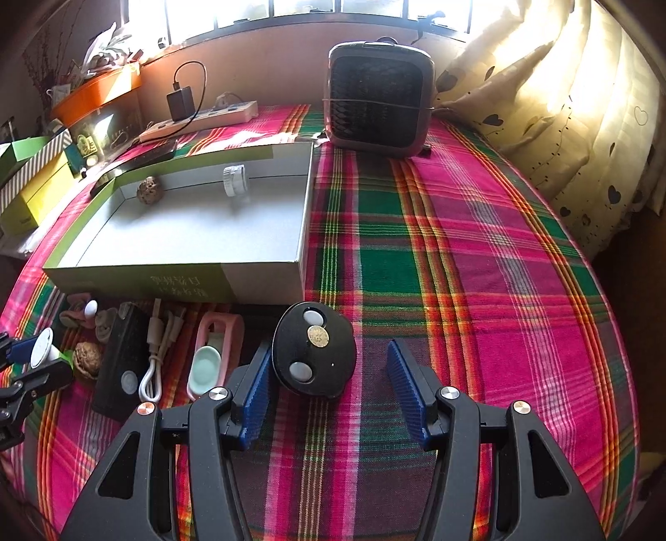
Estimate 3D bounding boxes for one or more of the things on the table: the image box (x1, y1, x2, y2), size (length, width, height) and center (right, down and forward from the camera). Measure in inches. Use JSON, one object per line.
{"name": "black round device", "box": [272, 302, 356, 399], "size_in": [1.5, 1.3, 1.0], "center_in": [-0.3, 1.5, 4.4]}

